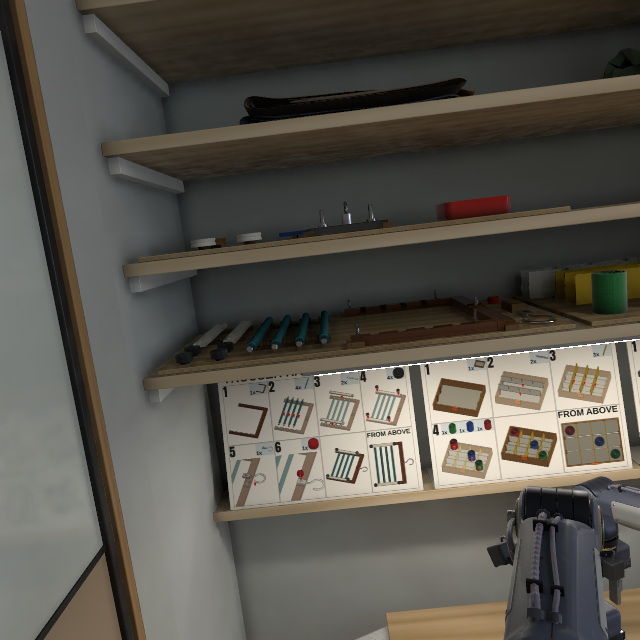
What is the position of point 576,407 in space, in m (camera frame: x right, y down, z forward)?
(0.550, 0.188, 1.128)

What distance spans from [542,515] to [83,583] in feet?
1.687

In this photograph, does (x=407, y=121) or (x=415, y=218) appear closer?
(x=407, y=121)

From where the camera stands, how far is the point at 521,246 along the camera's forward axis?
115.7cm

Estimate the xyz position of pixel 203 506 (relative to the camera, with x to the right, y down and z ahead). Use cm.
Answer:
(-24.0, 38.4, 108.2)

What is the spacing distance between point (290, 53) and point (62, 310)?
2.245 feet

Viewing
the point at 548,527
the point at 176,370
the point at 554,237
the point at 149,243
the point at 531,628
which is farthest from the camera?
the point at 554,237

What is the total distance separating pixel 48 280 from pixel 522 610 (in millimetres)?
579

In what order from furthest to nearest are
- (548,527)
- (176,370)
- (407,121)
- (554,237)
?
(554,237), (176,370), (407,121), (548,527)

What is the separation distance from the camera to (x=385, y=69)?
1.102 m

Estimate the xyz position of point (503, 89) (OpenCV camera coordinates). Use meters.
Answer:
(0.386, -0.485, 1.105)

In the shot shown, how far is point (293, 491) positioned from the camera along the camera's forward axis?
1141 millimetres

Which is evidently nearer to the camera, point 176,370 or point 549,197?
point 176,370

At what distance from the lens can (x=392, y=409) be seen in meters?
1.142

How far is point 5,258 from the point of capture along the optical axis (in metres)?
0.537

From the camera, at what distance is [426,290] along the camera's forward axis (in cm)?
117.5

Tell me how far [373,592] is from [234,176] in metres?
1.044

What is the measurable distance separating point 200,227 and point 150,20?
438 millimetres

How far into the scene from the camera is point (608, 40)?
1088 mm

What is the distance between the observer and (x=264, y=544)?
1278 mm

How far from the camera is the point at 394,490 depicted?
113.4 centimetres

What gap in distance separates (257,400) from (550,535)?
778 millimetres
